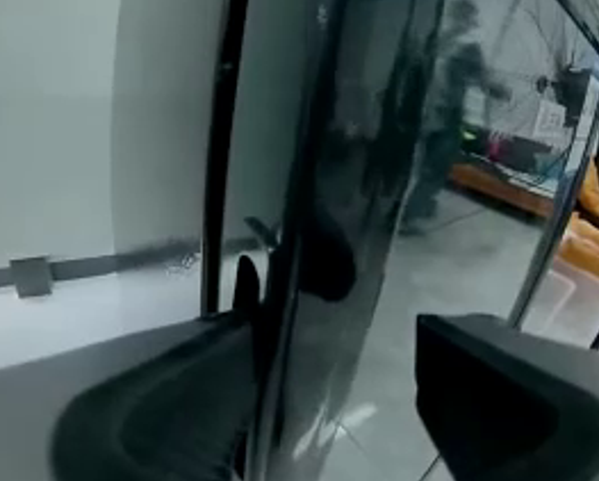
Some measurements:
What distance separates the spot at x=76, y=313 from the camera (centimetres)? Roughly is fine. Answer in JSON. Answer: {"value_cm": 68}
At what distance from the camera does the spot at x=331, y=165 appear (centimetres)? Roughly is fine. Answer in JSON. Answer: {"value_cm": 8}
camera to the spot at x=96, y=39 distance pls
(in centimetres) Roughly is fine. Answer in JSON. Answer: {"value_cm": 48}
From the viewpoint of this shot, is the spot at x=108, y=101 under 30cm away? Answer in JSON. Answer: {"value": false}
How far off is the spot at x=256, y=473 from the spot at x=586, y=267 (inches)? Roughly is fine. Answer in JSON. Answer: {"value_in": 69}
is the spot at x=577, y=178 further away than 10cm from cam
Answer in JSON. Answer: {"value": true}
